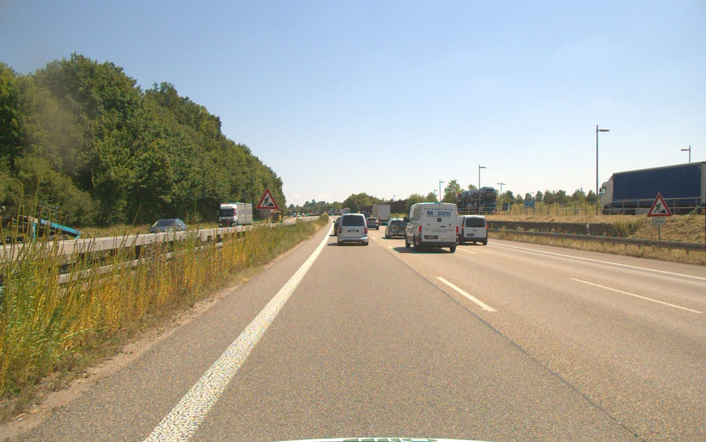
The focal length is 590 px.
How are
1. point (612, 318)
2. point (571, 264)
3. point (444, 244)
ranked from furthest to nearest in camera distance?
point (444, 244) → point (571, 264) → point (612, 318)

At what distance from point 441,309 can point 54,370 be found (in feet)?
20.9

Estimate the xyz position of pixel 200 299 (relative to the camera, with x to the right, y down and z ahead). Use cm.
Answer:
(-297, 146, 1111)

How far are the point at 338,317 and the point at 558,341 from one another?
3327 millimetres

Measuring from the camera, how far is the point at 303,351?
272 inches

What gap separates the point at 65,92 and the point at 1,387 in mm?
68278

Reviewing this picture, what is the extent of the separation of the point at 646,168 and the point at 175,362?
51.3m

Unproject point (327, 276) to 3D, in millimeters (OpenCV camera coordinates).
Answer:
(-829, 1501, 15942)

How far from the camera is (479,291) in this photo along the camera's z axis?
12945 mm

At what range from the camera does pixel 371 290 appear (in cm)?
1295

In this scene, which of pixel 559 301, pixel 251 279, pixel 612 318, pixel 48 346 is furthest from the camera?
pixel 251 279

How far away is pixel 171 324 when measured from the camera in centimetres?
879

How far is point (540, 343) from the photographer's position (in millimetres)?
7682

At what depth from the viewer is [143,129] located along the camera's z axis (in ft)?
240

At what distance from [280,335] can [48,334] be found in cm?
297

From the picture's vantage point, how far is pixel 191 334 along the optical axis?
7.91 meters

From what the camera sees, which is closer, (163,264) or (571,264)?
(163,264)

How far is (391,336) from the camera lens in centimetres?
789

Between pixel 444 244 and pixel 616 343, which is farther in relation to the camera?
pixel 444 244

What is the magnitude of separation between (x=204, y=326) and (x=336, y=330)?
191cm

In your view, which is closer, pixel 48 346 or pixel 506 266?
pixel 48 346

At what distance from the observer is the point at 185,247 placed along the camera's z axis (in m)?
12.7

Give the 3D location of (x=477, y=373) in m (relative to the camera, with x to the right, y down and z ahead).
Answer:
(1.23, 1.53, 6.11)
